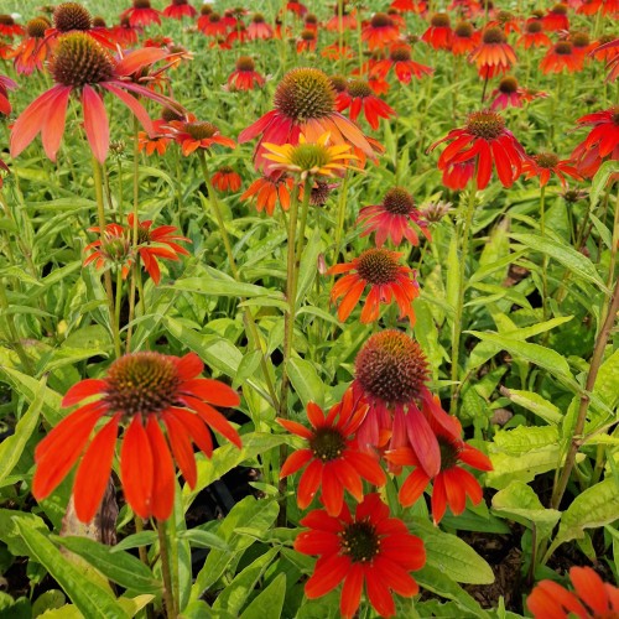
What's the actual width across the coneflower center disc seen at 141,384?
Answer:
0.032 meters
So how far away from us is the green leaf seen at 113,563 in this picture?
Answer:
0.438 meters
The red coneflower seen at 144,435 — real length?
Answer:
0.092 meters
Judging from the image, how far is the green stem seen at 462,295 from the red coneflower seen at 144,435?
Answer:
0.355 meters
